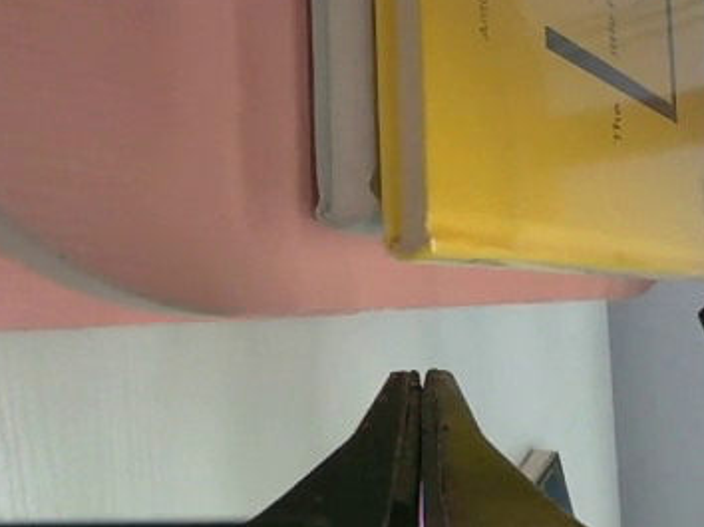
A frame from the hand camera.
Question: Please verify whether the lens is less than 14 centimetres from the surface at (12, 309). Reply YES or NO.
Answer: NO

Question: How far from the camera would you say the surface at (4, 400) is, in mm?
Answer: 318

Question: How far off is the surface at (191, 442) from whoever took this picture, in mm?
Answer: 384

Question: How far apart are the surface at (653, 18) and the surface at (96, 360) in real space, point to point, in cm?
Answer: 26.5

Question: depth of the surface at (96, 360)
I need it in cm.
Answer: 34.9

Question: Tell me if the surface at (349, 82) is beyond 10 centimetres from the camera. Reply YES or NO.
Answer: YES

